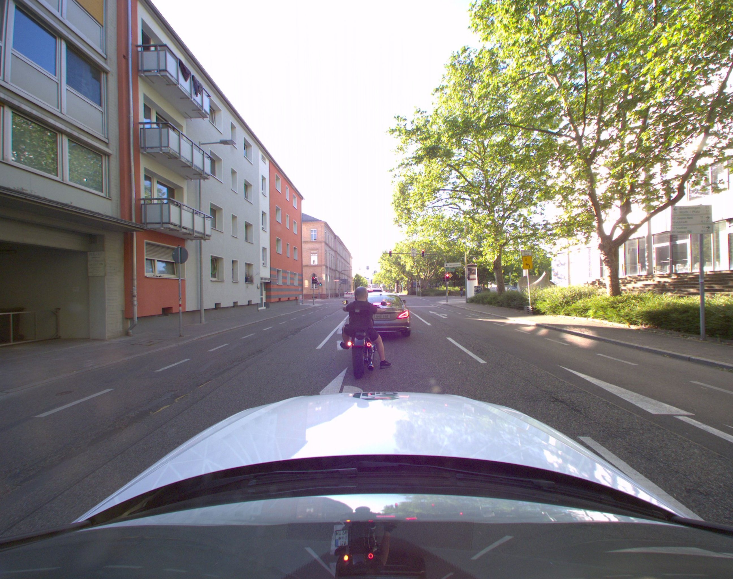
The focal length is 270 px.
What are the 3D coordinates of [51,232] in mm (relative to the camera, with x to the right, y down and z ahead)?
(-9174, -1553, 7854)

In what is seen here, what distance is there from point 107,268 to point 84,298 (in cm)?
130

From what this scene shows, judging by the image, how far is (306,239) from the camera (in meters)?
48.7

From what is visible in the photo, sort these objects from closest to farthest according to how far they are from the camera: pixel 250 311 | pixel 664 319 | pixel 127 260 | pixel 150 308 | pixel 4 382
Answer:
pixel 4 382 < pixel 664 319 < pixel 127 260 < pixel 150 308 < pixel 250 311

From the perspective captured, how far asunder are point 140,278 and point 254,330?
4320mm

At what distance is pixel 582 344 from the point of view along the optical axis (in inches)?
296

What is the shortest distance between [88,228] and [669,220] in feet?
53.9

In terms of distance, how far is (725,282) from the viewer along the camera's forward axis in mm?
12784

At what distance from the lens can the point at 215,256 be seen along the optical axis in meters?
14.6

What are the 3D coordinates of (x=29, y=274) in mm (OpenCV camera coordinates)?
(-11319, -430, 9083)

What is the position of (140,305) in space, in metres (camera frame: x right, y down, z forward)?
(-8.38, 0.64, 9.96)

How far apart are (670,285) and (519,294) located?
7449 mm

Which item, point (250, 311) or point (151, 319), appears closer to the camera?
point (151, 319)

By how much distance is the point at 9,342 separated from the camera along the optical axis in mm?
8505

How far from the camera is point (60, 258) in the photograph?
9.05 m

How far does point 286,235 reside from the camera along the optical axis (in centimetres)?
2631

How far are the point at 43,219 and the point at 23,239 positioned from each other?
0.75 metres

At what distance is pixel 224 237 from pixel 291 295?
40.6ft

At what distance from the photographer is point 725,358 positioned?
557 cm

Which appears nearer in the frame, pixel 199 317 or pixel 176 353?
pixel 176 353

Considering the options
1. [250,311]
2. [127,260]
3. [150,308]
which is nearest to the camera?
[127,260]

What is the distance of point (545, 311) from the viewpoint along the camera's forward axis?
46.6 feet

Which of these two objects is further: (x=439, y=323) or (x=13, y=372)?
(x=439, y=323)
